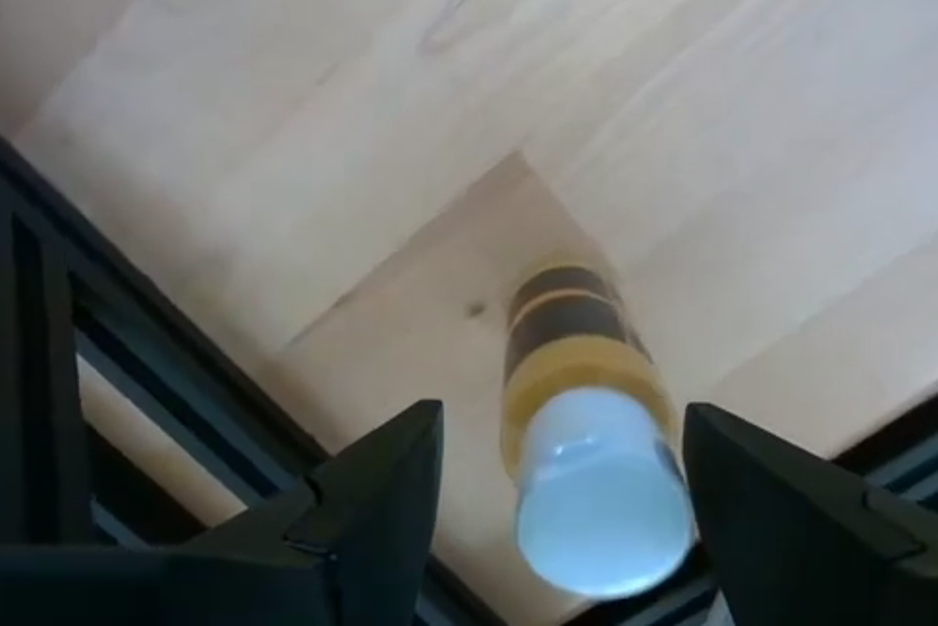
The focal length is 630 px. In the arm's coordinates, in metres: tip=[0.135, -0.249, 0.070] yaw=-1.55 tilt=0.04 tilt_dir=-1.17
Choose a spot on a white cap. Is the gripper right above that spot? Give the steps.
White cap: at (603, 516)
Going straight down, the gripper lands at: (561, 428)
Error right in the picture ≈ 0.004 m
Error up in the picture ≈ -0.005 m
Picture right, in the arm's axes = (cos(yaw), sin(yaw)) = (cos(-1.55), sin(-1.55)) = (0.021, -1.000)
Picture up, in the arm's axes = (-sin(yaw), cos(yaw)) = (1.000, 0.021)
Move = error right * picture right + error up * picture up = 0.004 * (0.021, -1.000) + (-0.005) * (1.000, 0.021) = (-0.005, -0.004) m
Goal = tip + move = (0.135, -0.249) + (-0.005, -0.004) = (0.130, -0.253) m
Distance to move = sqrt((-0.005)^2 + (-0.004)^2) = 0.006 m
Lined up (within 0.02 m)? 0.006 < 0.02, so yes
